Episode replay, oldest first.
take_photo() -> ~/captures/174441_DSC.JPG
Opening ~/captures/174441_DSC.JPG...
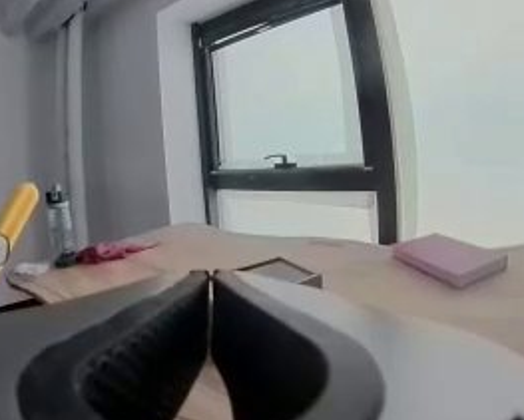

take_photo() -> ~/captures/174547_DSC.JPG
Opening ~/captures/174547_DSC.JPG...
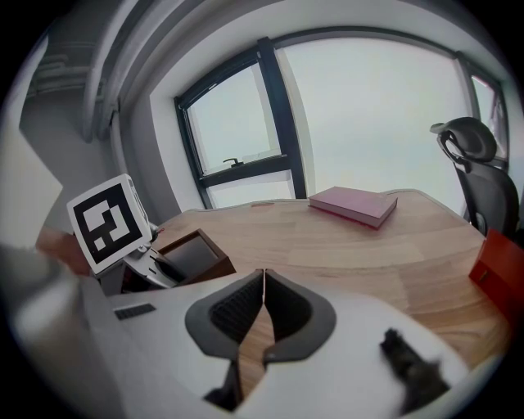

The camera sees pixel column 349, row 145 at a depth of 63 cm.
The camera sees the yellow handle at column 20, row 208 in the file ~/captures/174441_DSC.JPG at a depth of 17 cm.
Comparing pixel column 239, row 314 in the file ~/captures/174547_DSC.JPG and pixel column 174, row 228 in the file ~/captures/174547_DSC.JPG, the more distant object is pixel column 174, row 228 in the file ~/captures/174547_DSC.JPG.
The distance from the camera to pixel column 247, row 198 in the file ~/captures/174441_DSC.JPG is 159 cm.
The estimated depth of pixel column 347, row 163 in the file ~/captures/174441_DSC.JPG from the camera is 126 cm.
